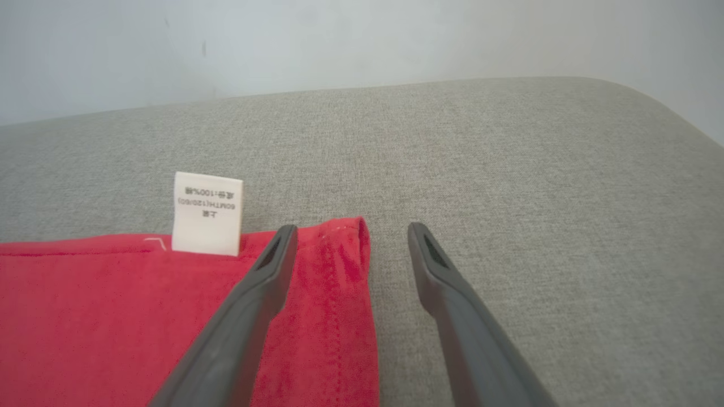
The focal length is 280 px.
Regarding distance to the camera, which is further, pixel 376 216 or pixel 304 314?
pixel 376 216

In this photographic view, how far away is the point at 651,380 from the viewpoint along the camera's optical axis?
0.092 meters

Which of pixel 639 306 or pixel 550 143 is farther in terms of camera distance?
pixel 550 143

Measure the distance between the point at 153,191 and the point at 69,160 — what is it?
0.310 ft

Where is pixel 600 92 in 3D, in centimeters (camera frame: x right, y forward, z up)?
(20.7, 23.2, 11.4)

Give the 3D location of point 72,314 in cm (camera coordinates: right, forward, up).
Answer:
(-12.5, 11.3, -3.9)

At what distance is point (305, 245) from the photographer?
130mm

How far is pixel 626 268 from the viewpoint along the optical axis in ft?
0.391

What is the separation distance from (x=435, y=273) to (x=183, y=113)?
248mm

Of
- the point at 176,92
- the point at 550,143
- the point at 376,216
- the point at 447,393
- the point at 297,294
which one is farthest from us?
the point at 176,92

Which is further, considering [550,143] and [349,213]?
[550,143]

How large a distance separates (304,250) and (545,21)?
0.431 metres

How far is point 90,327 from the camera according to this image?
0.109 meters

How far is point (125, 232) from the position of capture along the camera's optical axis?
0.140 m

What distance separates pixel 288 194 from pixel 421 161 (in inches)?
3.17

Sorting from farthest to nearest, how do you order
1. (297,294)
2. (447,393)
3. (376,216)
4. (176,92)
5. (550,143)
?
(176,92)
(550,143)
(376,216)
(297,294)
(447,393)

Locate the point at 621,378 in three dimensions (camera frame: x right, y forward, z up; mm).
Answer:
(93, 93, -55)

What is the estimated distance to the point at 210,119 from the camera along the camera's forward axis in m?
0.216

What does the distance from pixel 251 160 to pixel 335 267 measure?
10.0 cm

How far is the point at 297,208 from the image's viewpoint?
146mm

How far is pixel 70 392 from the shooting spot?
3.73 inches

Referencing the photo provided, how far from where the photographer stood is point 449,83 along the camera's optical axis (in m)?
0.247

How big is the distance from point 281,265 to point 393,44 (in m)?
0.369
